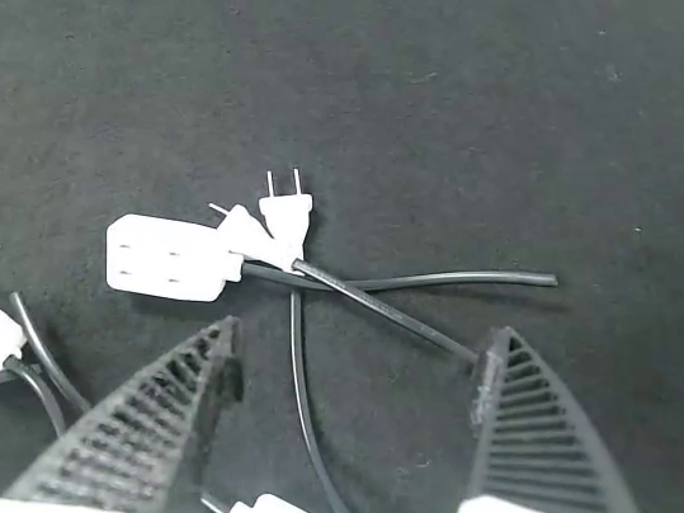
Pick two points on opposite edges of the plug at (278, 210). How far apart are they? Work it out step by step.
Real size ≈ 2.3 cm
Opposite edges: (259, 207), (309, 217)
Apparent size = √((309 - 259)² + (217 - 207)²) = 51 px
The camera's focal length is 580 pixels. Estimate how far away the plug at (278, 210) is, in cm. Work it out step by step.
Distance from the camera = focal length · real size / apparent size = 580 · 2.3 / 51 = 26.2 cm
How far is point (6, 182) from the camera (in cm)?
29.0
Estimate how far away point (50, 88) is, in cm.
31.2
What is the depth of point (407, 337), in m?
0.238
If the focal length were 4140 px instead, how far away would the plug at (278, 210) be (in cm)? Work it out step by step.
Distance from the camera = focal length · real size / apparent size = 4140 · 2.3 / 51 = 186.7 cm
